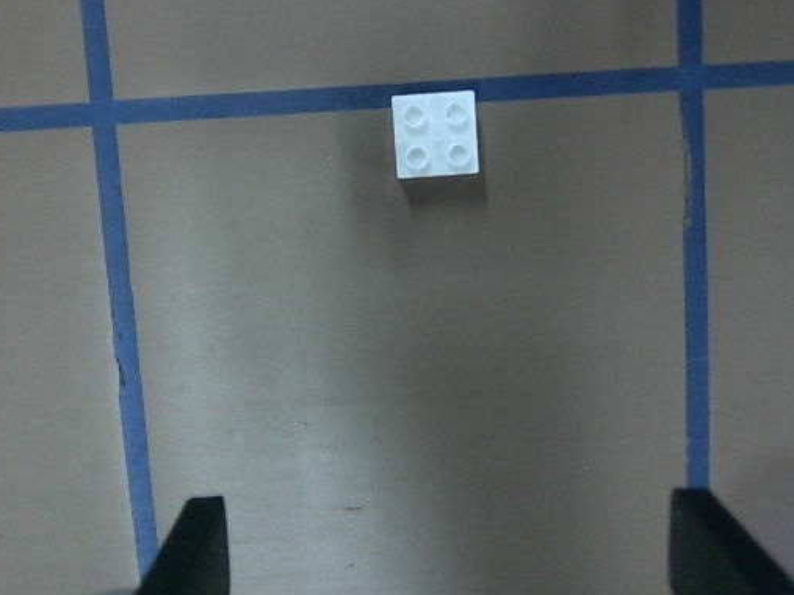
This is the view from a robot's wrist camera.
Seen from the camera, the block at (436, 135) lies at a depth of 27.8cm.
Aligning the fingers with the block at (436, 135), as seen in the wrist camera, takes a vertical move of 8.7cm up.
